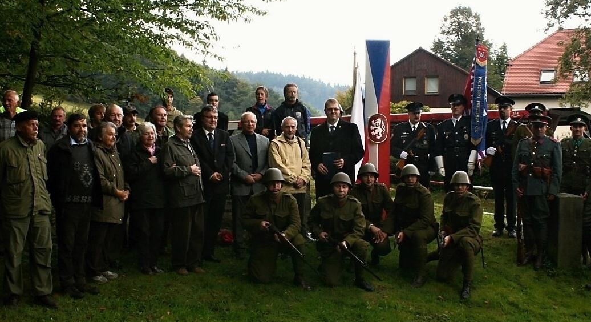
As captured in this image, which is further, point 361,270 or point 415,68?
point 415,68

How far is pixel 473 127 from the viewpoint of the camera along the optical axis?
9.93 m

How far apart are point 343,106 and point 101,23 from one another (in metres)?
33.1

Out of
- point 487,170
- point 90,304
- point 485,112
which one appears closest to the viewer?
point 90,304

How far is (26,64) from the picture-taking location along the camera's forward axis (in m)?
10.3

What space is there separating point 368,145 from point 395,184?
845 cm

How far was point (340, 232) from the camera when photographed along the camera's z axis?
812 centimetres

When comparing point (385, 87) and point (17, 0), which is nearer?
point (17, 0)

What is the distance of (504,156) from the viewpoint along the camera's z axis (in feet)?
32.8

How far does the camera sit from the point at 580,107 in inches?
943

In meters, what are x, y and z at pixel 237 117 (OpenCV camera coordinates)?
(-2.48, -1.84, 25.09)

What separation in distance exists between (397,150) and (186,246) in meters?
4.68

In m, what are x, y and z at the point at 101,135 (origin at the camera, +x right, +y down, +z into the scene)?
(-2.36, -0.31, 7.09)

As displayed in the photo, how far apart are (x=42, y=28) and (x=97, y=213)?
11.0ft

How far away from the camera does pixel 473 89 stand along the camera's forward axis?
1015 cm

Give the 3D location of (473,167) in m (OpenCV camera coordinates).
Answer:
(3.00, 0.11, 10.01)

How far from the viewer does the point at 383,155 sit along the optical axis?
10.0 m

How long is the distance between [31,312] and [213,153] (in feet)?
10.5

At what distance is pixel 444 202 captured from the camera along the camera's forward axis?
8.76 metres

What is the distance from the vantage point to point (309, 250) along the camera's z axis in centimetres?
926

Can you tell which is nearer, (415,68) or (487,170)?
(487,170)

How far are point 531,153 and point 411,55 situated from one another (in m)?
32.7

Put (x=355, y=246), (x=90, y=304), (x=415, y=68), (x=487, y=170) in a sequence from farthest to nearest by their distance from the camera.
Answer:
(x=415, y=68), (x=487, y=170), (x=355, y=246), (x=90, y=304)
